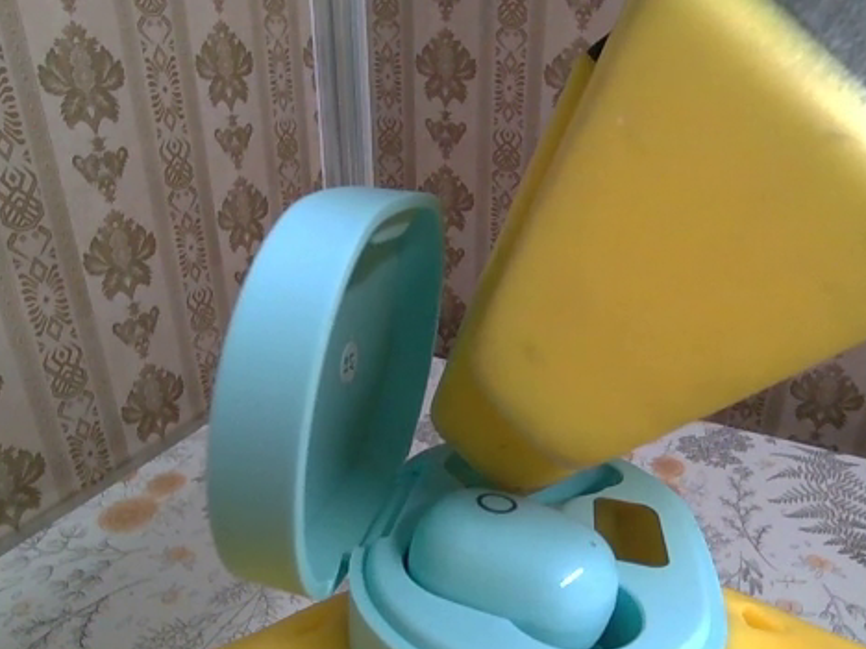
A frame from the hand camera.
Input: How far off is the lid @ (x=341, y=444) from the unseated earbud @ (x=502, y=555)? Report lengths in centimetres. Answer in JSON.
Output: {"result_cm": 2.9}
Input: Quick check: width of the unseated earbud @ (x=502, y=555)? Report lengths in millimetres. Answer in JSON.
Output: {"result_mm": 13}
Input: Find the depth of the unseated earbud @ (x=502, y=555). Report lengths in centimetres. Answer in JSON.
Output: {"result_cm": 7.2}
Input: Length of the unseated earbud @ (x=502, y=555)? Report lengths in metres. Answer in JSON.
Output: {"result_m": 0.022}
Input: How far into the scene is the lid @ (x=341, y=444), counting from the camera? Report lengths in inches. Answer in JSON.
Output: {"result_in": 3.6}
